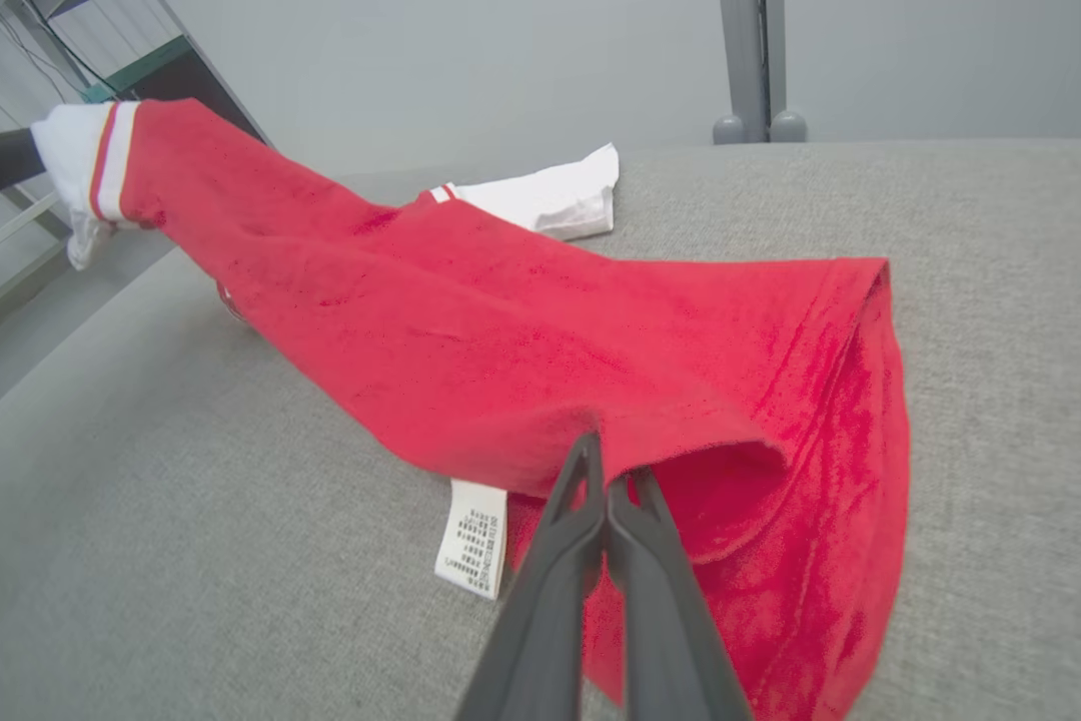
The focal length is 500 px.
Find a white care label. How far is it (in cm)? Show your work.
Location: (471, 537)
Edges: (464, 589), (485, 486)
Apparent size = sqrt((485 - 464)^2 + (589 - 486)^2) = 105 px
Actual size: about 3.0 cm
Depth = focal length * actual size / apparent size = 500 * 3.0 / 105 = 14.3 cm
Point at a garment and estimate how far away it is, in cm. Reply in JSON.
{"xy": [557, 340], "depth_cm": 16.3}
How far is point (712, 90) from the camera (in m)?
0.58
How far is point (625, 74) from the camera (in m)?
0.60
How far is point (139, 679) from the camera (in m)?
0.17
